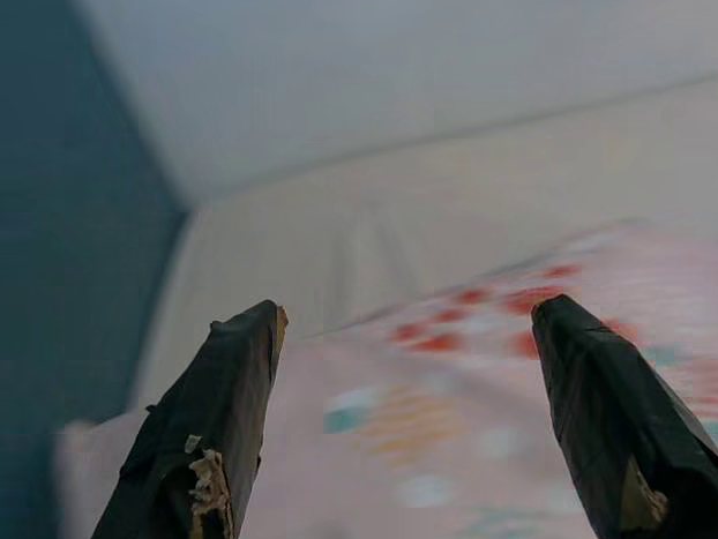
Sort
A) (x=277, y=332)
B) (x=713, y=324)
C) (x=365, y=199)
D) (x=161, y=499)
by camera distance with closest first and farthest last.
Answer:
(x=161, y=499), (x=277, y=332), (x=713, y=324), (x=365, y=199)

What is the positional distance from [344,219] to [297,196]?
129mm

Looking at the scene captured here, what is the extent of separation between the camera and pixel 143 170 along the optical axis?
0.804m

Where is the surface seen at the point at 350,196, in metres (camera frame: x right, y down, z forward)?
(-0.016, -0.128, 0.829)

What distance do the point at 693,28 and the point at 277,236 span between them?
85.6cm

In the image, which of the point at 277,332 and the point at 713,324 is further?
the point at 713,324

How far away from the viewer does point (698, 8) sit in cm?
84.6

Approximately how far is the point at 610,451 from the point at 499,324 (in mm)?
288

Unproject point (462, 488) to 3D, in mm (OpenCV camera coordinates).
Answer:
(61, 129, 277)

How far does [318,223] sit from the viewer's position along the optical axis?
2.605 feet

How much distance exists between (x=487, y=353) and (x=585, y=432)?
10.32 inches

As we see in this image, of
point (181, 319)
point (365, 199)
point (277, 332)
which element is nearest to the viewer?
point (277, 332)

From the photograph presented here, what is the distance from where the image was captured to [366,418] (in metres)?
0.323

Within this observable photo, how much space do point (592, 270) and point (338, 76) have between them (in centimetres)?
60.2

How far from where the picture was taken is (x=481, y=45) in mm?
829

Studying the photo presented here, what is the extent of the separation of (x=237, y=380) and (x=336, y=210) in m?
0.741

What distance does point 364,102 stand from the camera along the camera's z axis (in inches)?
33.67

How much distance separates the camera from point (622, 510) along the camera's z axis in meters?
0.070

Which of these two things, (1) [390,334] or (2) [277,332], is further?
(1) [390,334]

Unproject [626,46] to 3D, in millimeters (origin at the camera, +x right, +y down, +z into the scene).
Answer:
(498, -416, 865)

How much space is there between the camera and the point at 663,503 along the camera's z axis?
63 mm

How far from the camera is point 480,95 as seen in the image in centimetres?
87.8
